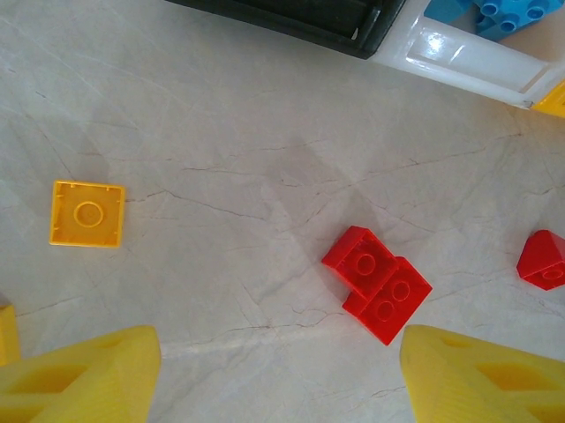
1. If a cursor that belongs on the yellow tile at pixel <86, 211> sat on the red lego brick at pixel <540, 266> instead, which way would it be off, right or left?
right
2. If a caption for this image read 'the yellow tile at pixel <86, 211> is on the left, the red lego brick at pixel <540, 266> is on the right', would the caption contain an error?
no
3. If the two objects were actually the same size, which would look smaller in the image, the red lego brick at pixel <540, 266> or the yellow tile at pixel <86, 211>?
the red lego brick
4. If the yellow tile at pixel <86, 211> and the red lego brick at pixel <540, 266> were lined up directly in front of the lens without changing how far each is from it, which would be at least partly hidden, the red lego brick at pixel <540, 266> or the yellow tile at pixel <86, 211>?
the red lego brick
